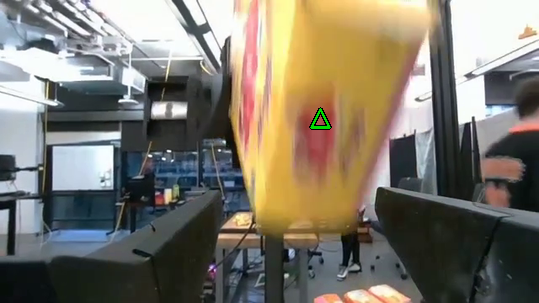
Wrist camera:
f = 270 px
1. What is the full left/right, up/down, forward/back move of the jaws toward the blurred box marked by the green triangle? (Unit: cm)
0.4 cm to the right, 3.7 cm up and 1.7 cm back
